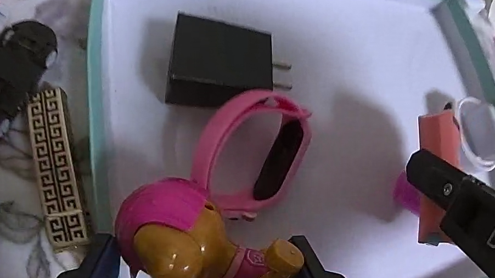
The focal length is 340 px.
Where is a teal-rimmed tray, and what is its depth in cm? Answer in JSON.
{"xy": [96, 95], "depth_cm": 15.0}
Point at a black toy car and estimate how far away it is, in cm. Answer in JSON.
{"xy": [0, 84], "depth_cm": 14.7}
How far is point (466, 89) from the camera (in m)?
0.22
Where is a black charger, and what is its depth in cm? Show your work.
Position in the image: (219, 67)
Edges: (170, 57), (273, 69)
Apparent size = √((273 − 170)² + (69 − 57)²) = 104 px
Actual size ≈ 5.1 cm
Depth = focal length × actual size / apparent size = 340 × 5.1 / 104 = 16.7 cm
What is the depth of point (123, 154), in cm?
16.7
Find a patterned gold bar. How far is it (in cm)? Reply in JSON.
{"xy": [57, 166], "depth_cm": 15.0}
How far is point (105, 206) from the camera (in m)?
0.14
